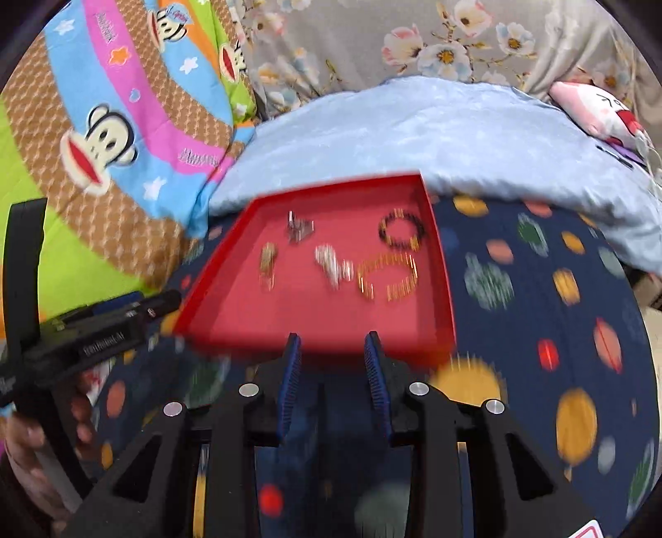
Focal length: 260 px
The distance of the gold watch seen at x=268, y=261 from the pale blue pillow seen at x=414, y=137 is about 366 millimeters.
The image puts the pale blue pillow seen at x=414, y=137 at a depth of 424 millimeters.
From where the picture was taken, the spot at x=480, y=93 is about 630 millimeters away.
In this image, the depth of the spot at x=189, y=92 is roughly 511 millimeters.
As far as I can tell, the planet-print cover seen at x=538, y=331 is 166 millimeters from the camera.
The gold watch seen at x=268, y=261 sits 303 millimeters from the camera.
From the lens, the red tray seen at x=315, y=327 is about 233 millimeters away.
